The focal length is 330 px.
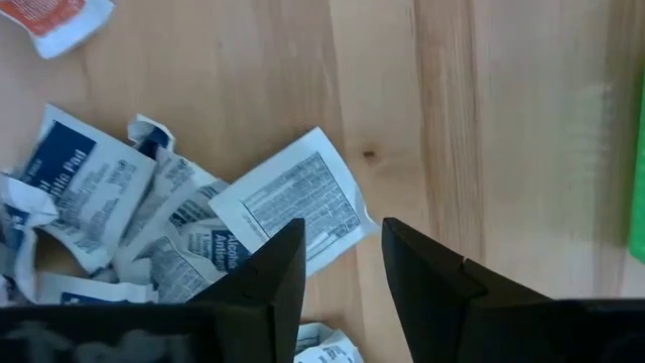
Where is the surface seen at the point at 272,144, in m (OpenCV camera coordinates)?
(-0.019, -0.013, 0.128)

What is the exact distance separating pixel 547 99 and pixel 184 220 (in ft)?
0.508

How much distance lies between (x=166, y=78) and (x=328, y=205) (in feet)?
0.253

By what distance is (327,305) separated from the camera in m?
0.147

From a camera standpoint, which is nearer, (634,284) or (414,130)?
(414,130)

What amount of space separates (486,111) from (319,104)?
0.069 metres

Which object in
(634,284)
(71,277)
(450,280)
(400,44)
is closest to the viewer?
(450,280)

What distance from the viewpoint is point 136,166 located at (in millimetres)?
111

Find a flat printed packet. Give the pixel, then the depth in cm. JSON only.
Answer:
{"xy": [298, 200], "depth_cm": 13.1}

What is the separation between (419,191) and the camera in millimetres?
138

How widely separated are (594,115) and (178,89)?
17.1cm

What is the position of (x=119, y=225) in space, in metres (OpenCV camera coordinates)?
(-0.067, 0.016, 0.108)

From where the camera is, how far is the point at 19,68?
0.369 ft

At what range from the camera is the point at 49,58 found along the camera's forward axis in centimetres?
11.3

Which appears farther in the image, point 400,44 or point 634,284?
point 634,284

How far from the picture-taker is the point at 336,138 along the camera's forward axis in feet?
0.427

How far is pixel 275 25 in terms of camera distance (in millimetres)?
119

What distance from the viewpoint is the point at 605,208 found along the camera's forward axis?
150mm
